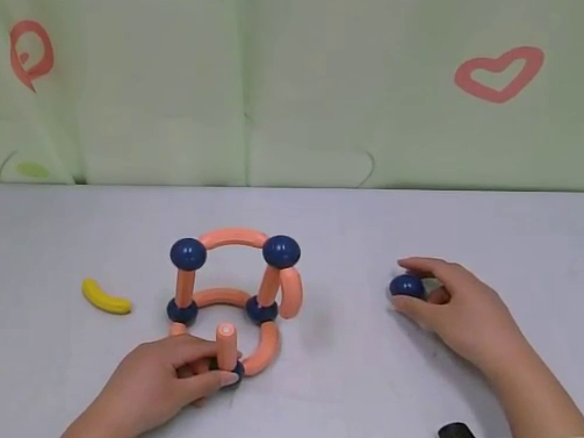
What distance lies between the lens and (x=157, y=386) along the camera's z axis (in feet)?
1.724

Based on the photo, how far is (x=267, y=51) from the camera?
1.993 ft

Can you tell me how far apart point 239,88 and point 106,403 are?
391 millimetres

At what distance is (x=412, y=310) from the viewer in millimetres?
658

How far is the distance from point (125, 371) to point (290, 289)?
0.589 feet

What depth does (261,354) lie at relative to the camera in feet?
2.001

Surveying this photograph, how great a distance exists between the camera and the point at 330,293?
0.673m

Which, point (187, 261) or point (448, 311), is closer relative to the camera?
point (187, 261)

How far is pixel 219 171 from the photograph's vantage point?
74.6 centimetres

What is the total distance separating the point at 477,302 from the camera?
2.012 ft

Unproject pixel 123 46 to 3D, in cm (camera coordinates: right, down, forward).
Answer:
(-18.0, -21.0, 58.6)

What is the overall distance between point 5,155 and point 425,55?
526mm

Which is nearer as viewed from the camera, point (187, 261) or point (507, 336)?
point (187, 261)

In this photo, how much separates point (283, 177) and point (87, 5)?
0.346 metres

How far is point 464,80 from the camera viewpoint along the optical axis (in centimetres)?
67.2

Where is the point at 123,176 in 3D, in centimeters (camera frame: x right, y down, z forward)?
(-22.4, -6.2, 74.0)

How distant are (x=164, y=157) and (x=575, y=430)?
0.496m

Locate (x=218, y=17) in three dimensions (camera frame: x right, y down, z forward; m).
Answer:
(-0.072, -0.230, 0.568)

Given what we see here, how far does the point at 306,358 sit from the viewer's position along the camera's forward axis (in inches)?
24.81

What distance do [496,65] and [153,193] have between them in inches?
16.84
